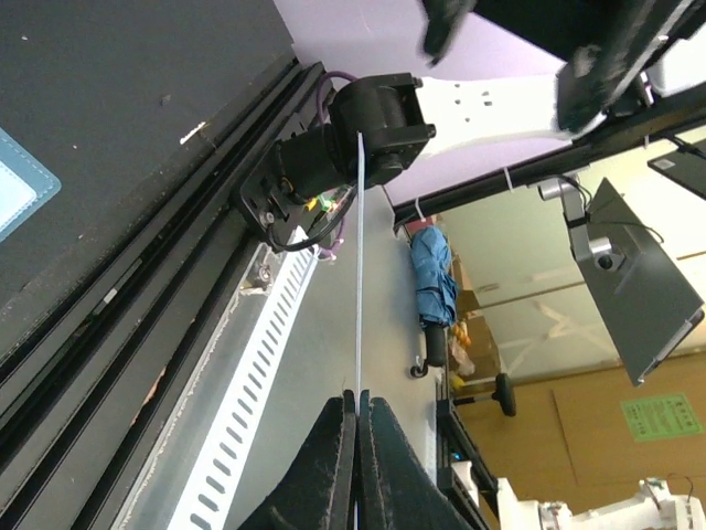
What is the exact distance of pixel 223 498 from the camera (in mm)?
266

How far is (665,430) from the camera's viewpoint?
313.0 cm

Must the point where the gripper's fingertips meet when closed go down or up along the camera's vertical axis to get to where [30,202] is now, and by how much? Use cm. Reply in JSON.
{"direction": "up", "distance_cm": 6.3}

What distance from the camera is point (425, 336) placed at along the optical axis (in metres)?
0.76

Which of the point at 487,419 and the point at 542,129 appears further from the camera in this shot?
the point at 487,419

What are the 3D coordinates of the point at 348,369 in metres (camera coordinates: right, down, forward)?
(-0.007, 0.109, 0.470)

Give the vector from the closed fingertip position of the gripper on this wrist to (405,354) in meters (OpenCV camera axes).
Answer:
(0.077, 0.097, 0.560)

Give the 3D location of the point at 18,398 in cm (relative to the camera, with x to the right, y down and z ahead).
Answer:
(-15.2, 5.9, 19.4)

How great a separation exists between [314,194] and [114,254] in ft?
0.71

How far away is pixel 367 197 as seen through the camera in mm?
691

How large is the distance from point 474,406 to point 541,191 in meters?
3.68

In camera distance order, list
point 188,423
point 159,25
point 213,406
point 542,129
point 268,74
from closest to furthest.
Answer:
1. point 188,423
2. point 213,406
3. point 159,25
4. point 542,129
5. point 268,74

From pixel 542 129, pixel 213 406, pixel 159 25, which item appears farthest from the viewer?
pixel 542 129

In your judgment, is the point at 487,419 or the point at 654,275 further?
the point at 487,419

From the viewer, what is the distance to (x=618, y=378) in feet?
11.80

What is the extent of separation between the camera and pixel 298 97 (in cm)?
55.3

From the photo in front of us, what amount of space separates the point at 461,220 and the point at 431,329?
2824 mm

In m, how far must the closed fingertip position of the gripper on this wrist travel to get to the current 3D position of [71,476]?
0.17

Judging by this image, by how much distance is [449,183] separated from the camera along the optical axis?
0.77 m

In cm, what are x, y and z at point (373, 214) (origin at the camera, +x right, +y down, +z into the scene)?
(3.1, -8.6, 69.7)

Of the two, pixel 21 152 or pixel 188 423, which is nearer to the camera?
pixel 21 152

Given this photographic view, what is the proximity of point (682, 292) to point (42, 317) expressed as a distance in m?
0.81

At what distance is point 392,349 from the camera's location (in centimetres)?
60.8

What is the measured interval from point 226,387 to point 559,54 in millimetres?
266

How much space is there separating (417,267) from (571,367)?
12.550 ft

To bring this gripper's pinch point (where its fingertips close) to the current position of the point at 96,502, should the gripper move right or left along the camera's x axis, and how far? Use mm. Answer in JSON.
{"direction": "left", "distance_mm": 121}

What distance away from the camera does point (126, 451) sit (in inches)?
8.71
